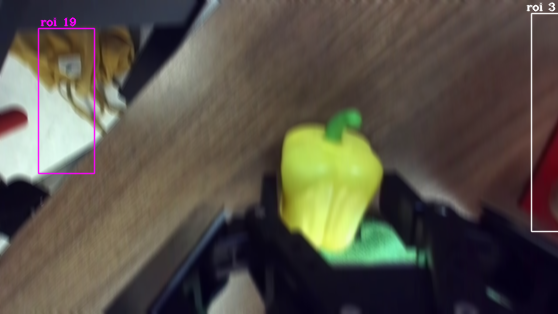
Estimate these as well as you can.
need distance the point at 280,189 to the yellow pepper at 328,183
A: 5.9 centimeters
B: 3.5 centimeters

B

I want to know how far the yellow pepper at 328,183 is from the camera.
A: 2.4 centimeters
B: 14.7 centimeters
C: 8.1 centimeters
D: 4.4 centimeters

B

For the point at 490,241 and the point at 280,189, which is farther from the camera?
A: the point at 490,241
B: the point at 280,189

B

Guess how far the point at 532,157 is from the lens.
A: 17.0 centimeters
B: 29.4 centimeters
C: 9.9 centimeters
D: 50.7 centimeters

A

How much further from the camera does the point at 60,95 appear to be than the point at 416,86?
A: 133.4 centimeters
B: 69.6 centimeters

B

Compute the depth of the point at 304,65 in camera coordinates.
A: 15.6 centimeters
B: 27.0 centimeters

A

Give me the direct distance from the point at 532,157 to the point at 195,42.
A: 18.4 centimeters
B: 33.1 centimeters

A

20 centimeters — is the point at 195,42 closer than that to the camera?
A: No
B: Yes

B

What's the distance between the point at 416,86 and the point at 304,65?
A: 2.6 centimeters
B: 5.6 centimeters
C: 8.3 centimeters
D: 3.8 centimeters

B

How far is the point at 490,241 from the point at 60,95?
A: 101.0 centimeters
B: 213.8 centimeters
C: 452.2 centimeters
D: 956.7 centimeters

A

